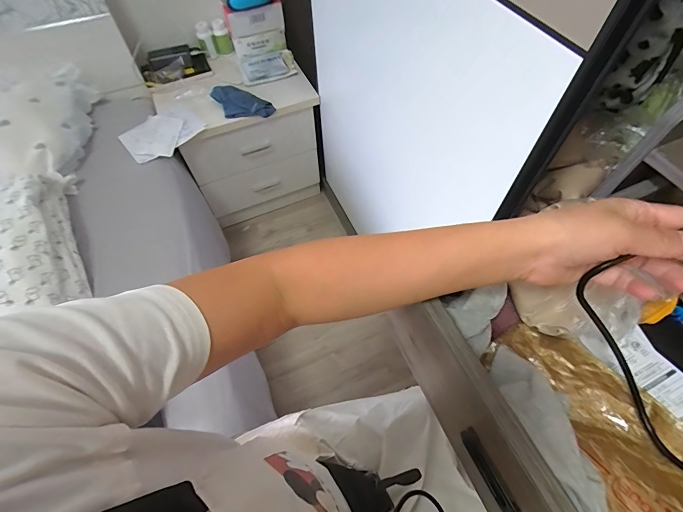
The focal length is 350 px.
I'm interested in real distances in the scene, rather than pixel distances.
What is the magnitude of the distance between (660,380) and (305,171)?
1.204 m

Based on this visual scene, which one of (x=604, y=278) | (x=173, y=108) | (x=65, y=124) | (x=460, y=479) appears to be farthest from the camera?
(x=173, y=108)

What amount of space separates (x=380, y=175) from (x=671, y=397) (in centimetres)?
144.6

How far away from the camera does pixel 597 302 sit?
337mm

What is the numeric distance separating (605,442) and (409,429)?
32.3 centimetres

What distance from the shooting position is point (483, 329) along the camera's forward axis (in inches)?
13.42

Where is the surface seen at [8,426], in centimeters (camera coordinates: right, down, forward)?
(-14.8, 7.5, 15.3)

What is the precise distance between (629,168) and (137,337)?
1.710 feet

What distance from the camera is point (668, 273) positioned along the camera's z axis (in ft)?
0.861

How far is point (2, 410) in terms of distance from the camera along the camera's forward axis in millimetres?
153

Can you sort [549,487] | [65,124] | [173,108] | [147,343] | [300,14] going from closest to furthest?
[147,343]
[549,487]
[65,124]
[173,108]
[300,14]

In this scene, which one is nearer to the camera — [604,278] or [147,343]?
[147,343]

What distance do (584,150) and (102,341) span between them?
0.612 meters

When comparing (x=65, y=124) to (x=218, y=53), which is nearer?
(x=65, y=124)

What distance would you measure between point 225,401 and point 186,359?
46.0 centimetres

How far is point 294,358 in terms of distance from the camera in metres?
1.136

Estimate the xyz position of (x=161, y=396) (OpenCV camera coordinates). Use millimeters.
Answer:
(-116, 91, 223)

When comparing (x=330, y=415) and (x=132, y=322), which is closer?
(x=132, y=322)

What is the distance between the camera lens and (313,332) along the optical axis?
1.176 metres

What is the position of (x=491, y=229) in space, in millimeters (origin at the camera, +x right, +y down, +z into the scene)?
(115, -20, 264)

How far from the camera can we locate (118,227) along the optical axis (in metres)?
1.090

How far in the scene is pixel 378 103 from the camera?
141.2 centimetres

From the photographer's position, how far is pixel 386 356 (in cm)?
115.0
